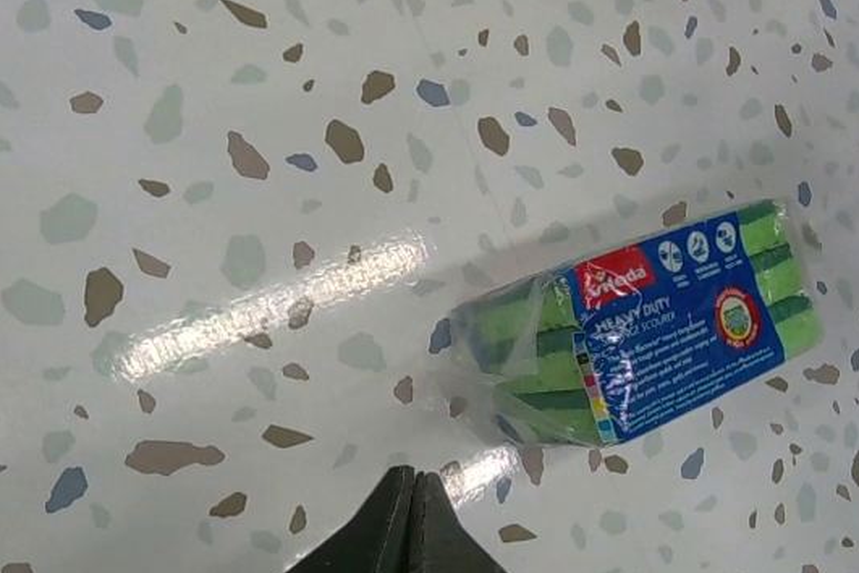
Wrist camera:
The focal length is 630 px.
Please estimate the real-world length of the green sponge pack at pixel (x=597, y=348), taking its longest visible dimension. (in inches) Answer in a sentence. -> The length of the green sponge pack at pixel (x=597, y=348) is about 5.4 in.
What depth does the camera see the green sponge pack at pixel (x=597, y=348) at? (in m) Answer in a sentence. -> Seen from the camera, the green sponge pack at pixel (x=597, y=348) lies at a depth of 0.206 m.
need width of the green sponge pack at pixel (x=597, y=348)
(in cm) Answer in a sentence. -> To fit around the green sponge pack at pixel (x=597, y=348), the fingers should spread 6.0 cm.
